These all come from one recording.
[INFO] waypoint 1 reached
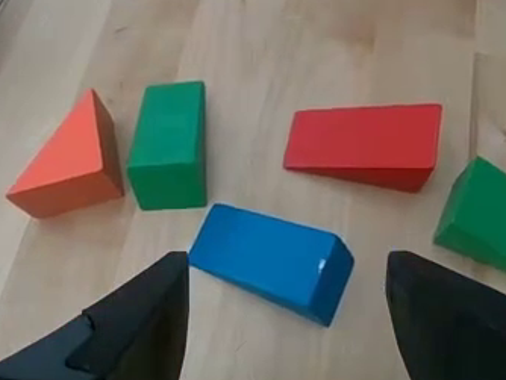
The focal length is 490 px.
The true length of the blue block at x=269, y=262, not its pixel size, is 2.5 inches.
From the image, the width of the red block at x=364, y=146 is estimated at 1.3 inches.
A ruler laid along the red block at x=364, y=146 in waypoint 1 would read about 2.5 inches.
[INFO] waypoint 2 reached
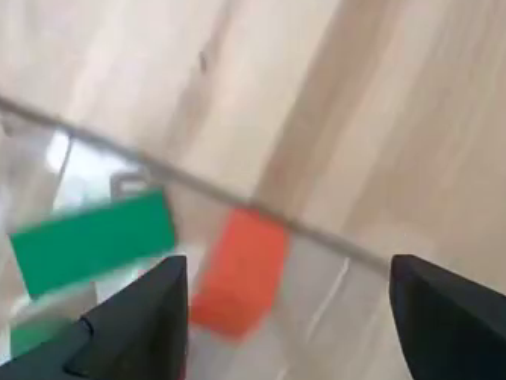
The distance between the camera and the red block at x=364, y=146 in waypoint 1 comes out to 8.0 inches.
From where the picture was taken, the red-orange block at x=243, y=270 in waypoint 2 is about 8.2 inches away.
